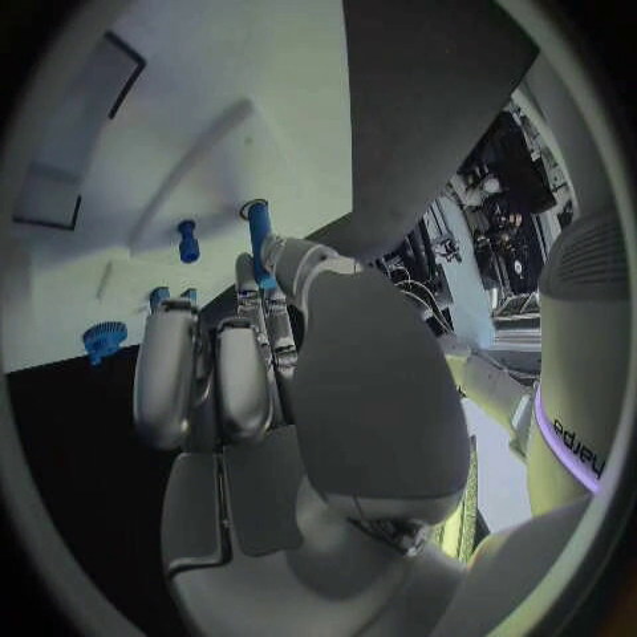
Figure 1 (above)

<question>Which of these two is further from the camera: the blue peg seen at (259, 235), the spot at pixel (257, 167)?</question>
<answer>The blue peg seen at (259, 235).</answer>
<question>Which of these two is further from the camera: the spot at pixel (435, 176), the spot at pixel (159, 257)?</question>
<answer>The spot at pixel (435, 176).</answer>
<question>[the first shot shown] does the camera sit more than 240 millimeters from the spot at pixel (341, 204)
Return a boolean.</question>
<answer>False</answer>
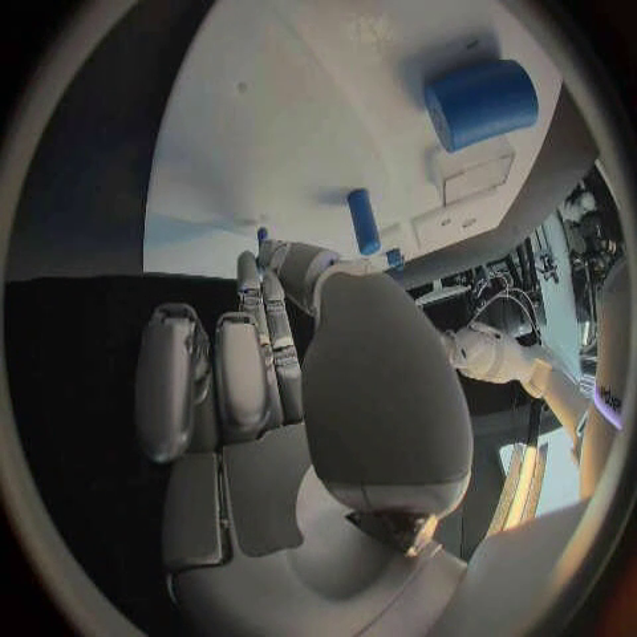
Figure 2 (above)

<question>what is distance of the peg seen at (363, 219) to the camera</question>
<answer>113 millimeters.</answer>
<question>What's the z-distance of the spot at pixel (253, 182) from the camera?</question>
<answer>96 millimeters.</answer>
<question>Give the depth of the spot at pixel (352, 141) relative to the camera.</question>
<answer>84 millimeters.</answer>
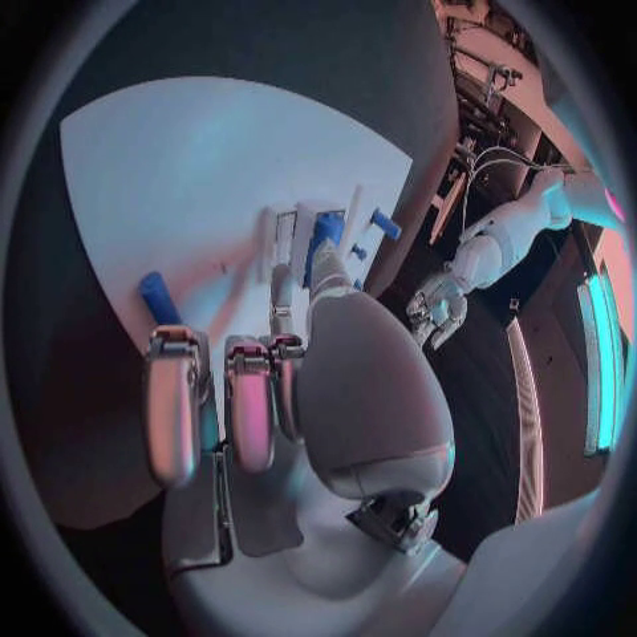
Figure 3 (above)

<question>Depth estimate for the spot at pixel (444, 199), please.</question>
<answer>1118 millimeters.</answer>
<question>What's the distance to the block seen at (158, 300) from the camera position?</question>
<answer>76 millimeters.</answer>
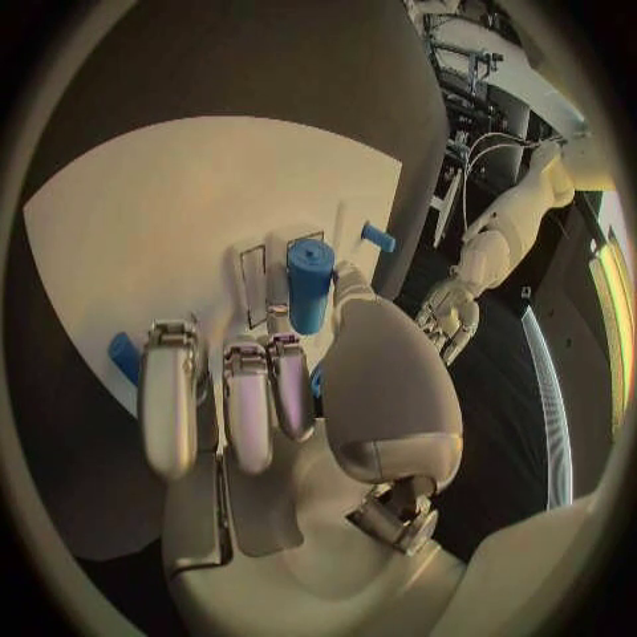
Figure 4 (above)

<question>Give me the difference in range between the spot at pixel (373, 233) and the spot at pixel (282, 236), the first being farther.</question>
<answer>71 millimeters.</answer>
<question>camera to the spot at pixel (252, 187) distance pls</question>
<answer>101 millimeters.</answer>
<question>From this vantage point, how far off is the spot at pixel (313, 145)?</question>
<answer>116 millimeters.</answer>
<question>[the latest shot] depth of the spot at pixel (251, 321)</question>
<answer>139 millimeters.</answer>
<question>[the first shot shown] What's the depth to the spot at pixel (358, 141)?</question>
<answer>109 millimeters.</answer>
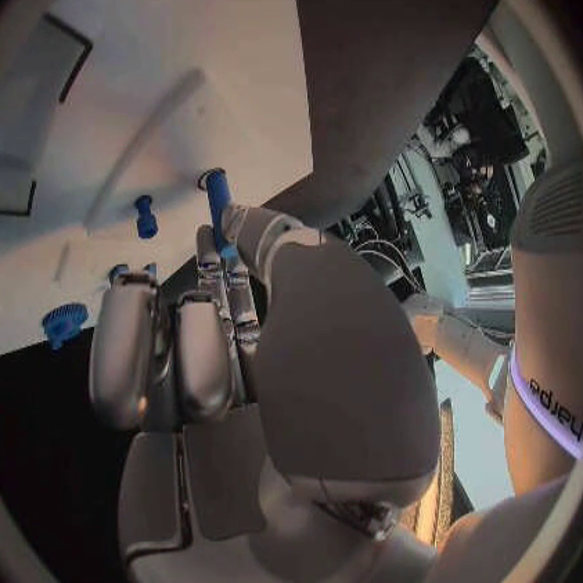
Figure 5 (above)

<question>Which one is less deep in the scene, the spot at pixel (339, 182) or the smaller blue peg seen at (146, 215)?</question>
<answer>The smaller blue peg seen at (146, 215).</answer>
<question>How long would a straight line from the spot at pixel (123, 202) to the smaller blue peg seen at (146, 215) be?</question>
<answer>18 millimeters.</answer>
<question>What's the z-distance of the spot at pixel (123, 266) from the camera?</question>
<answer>132 millimeters.</answer>
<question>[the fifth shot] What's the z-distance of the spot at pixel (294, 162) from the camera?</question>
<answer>173 millimeters.</answer>
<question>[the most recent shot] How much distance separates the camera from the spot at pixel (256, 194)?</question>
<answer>188 millimeters.</answer>
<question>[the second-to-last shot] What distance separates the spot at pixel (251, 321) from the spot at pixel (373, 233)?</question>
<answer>167 millimeters.</answer>
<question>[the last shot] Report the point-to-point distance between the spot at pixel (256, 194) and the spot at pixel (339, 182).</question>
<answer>168 millimeters.</answer>
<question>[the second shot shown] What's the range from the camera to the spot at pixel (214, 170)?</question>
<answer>78 millimeters.</answer>
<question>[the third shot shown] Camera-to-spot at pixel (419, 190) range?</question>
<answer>361 millimeters.</answer>
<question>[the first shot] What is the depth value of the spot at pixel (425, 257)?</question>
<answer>520 millimeters.</answer>
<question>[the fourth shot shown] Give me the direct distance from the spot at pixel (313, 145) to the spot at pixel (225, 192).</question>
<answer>76 millimeters.</answer>
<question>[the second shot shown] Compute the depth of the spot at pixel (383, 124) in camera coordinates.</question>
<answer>75 millimeters.</answer>
